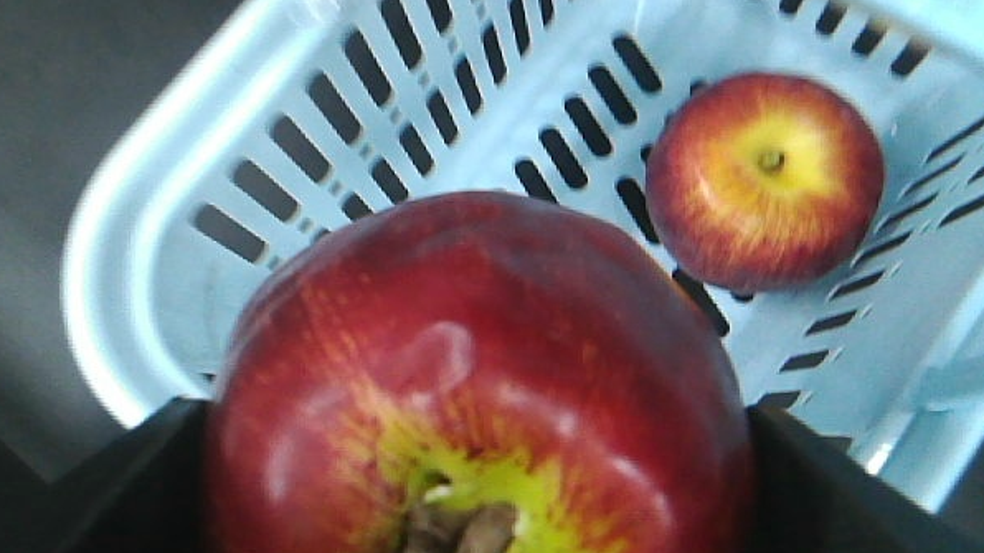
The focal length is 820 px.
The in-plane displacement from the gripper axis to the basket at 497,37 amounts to 7 mm right and 37 mm up.
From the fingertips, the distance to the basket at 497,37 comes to 225 mm.
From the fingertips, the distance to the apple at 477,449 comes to 33 mm.
